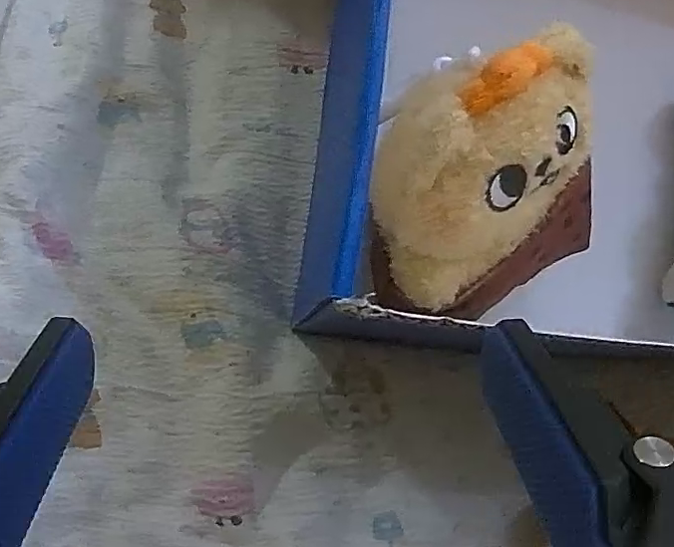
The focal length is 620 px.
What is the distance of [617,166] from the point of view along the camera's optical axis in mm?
274

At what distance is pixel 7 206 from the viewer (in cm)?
21.8

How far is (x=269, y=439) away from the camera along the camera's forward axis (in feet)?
0.71

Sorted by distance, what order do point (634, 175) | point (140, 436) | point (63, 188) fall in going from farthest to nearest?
1. point (634, 175)
2. point (63, 188)
3. point (140, 436)

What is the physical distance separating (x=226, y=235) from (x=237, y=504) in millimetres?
105

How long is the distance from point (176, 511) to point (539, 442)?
0.491ft

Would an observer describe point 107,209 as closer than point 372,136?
No

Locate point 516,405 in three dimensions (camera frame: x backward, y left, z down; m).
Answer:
(-0.106, -0.032, 0.024)

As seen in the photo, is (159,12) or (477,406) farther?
(159,12)

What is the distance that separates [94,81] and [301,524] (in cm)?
20.8

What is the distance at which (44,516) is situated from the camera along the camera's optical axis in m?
0.19

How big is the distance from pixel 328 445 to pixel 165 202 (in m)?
0.12

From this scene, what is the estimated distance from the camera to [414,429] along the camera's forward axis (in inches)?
8.91

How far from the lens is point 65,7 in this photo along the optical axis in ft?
0.87

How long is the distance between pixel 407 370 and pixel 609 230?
0.12 m

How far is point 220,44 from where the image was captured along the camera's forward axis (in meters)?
0.28

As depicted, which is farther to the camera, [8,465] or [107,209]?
[107,209]

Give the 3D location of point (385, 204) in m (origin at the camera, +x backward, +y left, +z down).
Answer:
(-0.183, -0.014, -0.020)

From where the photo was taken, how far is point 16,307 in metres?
0.20

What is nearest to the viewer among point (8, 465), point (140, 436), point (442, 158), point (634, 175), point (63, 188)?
point (8, 465)

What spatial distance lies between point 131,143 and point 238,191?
0.172 ft

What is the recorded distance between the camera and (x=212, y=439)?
21.3 cm

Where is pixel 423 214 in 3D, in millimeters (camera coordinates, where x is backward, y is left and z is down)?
(-174, -25, -16)
